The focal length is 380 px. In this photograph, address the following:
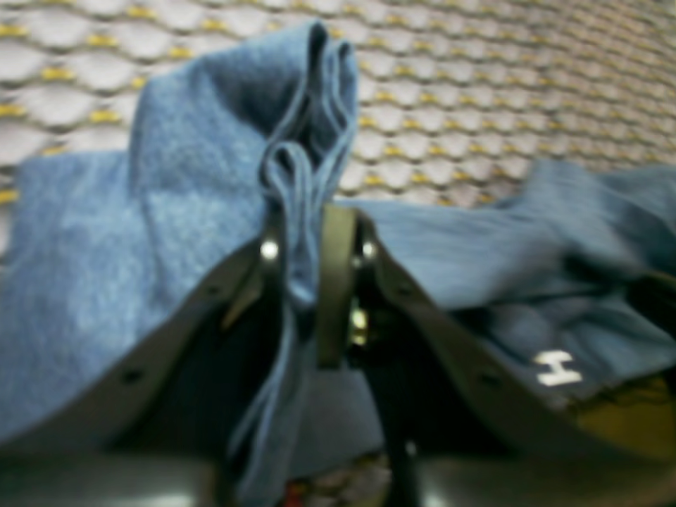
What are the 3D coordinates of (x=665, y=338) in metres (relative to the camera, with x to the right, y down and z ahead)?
(0.225, 0.059, 0.277)

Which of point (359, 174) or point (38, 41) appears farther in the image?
point (359, 174)

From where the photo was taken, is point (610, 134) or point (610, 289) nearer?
point (610, 289)

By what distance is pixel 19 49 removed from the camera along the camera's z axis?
16.1cm

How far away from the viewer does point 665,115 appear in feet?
1.36

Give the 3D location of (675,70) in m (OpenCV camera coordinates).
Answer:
(0.371, -0.202, 0.446)

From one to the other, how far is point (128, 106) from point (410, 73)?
181 millimetres

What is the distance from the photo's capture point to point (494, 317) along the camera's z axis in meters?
0.22

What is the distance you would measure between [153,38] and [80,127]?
6.2cm

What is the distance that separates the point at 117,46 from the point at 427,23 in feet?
0.69

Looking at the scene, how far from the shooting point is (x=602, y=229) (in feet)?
0.86

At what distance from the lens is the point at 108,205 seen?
133 millimetres

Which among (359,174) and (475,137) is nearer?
(359,174)

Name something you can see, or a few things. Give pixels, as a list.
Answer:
- T-shirt [84, 268]

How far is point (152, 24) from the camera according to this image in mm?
190

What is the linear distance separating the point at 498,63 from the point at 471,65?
31 mm

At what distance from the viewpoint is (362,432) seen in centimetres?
17.6

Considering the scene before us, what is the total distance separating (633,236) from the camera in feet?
0.88
